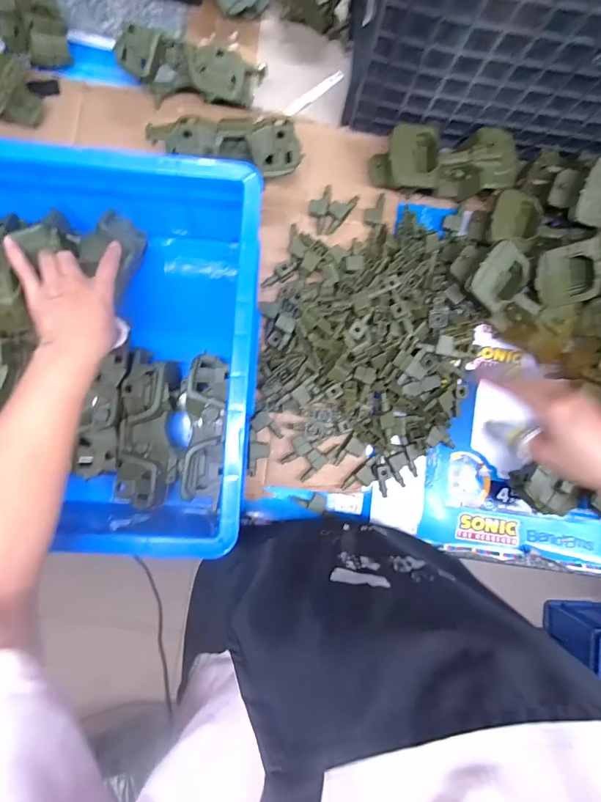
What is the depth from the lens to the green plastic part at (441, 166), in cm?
54.9
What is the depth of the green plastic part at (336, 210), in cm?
56.9
